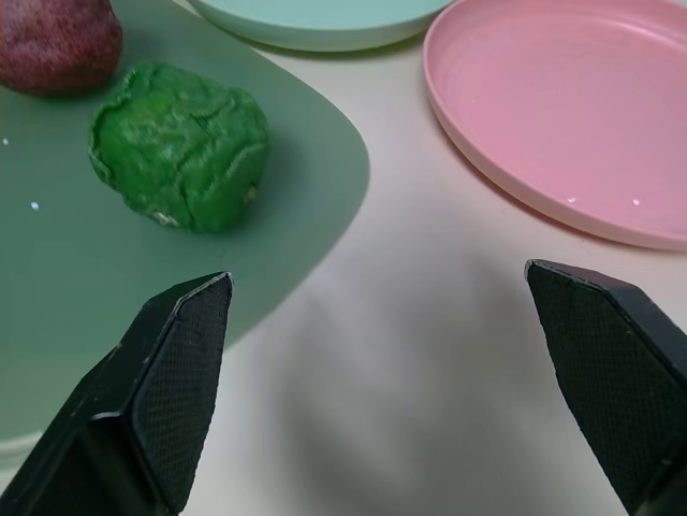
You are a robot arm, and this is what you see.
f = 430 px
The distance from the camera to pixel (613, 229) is 16.8 cm.
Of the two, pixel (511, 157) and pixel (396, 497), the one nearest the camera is pixel (396, 497).
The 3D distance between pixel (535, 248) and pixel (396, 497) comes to 10.8 cm.
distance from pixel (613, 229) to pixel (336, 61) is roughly 16.4 cm
